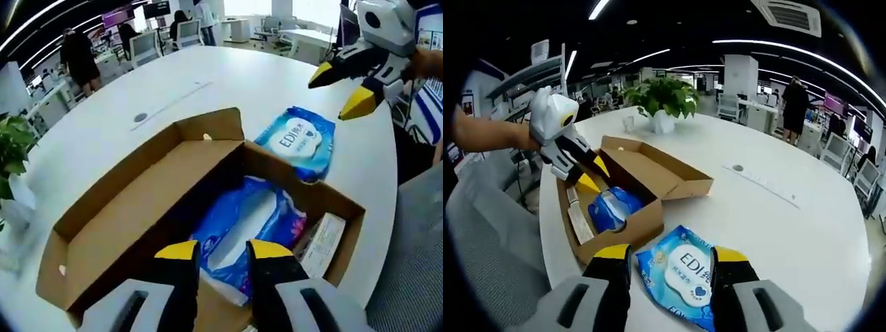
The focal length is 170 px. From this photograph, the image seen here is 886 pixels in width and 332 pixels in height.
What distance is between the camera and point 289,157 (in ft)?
0.772

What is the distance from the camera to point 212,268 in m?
0.136

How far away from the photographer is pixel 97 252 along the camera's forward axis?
0.131 m

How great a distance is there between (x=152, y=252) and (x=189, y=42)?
3.032 m

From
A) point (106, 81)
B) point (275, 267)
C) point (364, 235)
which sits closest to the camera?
point (275, 267)

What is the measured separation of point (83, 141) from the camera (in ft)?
1.271

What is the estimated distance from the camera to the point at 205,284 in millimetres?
168

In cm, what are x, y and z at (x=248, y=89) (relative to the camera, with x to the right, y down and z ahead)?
(7.4, -21.3, 44.3)

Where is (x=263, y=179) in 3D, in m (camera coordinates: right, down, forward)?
(0.048, 0.016, 0.193)

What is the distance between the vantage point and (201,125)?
25.0cm

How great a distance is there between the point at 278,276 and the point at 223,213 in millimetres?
105

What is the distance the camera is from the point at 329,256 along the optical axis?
12.0 cm

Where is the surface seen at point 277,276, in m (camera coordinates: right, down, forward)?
(0.027, 0.053, 0.067)

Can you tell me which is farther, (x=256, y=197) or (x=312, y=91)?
(x=312, y=91)

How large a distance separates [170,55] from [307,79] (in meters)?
0.788

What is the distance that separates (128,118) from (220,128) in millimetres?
336

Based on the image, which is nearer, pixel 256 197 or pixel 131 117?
pixel 256 197

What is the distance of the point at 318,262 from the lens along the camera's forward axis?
0.120 m

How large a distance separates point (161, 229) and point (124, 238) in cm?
3.9

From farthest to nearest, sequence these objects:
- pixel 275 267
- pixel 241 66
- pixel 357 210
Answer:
1. pixel 241 66
2. pixel 357 210
3. pixel 275 267

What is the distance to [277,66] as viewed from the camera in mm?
569

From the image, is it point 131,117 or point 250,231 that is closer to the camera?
point 250,231

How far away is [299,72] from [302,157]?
484 mm
